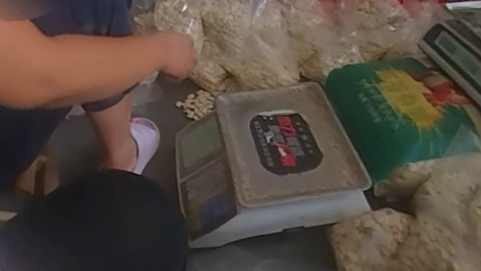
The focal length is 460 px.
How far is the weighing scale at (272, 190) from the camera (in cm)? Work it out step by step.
Opposite edges: (179, 200), (362, 162)
Real size ≈ 37.9 cm
Apparent size = √((362 - 179)² + (200 - 162)²) = 187 px
Distance = focal length × real size / apparent size = 460 × 37.9 / 187 = 93.2 cm
